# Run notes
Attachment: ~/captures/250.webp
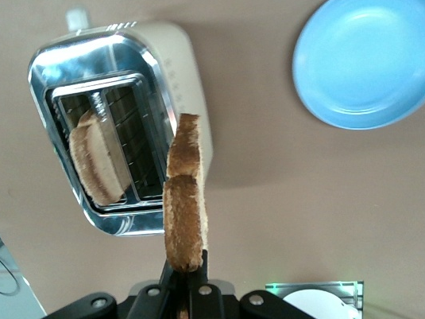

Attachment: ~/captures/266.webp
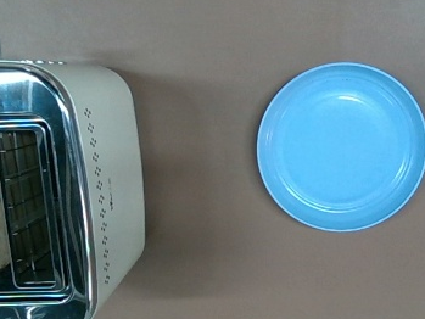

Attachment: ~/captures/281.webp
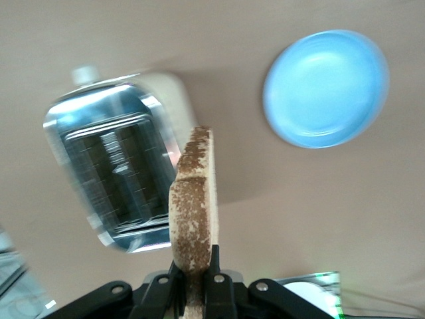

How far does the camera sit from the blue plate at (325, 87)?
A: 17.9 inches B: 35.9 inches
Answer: A
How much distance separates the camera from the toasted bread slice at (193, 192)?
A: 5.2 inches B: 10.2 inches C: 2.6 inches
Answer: A
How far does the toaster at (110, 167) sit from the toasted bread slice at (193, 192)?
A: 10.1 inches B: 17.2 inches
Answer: A
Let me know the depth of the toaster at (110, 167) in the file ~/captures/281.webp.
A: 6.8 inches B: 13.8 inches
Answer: B
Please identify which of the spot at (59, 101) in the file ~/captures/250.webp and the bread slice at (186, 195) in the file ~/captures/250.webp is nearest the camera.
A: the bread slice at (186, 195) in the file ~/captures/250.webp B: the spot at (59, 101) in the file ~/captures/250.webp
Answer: A
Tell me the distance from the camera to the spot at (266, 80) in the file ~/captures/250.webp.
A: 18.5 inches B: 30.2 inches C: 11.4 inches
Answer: A
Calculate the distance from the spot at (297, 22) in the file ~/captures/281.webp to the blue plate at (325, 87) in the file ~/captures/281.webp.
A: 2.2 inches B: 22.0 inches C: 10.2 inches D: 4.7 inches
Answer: D
